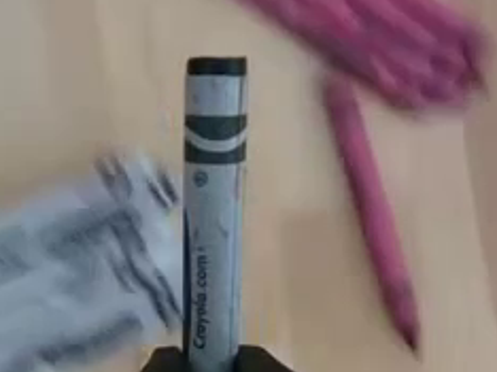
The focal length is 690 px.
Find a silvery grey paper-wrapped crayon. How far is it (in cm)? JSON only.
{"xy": [37, 290], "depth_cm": 19.2}
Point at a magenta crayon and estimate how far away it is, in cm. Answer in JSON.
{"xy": [338, 98], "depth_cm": 20.6}
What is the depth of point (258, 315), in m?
0.213
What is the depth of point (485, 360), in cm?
23.1
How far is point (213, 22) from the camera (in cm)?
20.1
